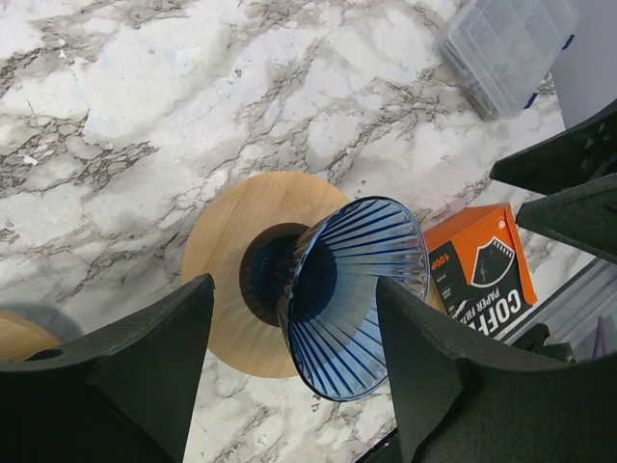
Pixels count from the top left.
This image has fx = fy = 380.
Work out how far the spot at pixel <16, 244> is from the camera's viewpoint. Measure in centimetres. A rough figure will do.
28 centimetres.
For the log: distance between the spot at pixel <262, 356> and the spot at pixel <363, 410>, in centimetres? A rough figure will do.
25 centimetres.
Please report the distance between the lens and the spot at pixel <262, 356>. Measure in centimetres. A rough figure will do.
21 centimetres.
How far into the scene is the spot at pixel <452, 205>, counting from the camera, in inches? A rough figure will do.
18 inches.
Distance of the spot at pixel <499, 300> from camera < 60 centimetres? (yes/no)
Yes.
